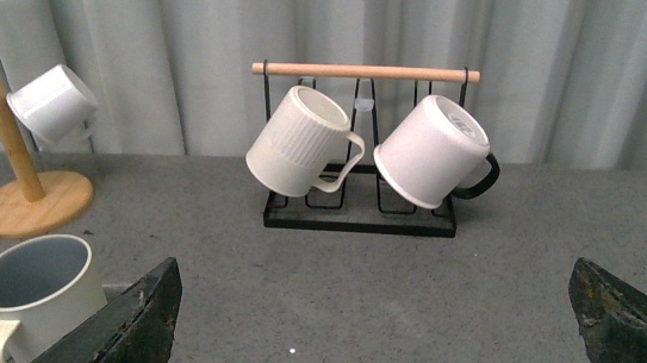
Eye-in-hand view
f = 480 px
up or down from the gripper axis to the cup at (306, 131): down
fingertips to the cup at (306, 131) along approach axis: 0.36 meters
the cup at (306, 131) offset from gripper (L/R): left: 0.03 meters
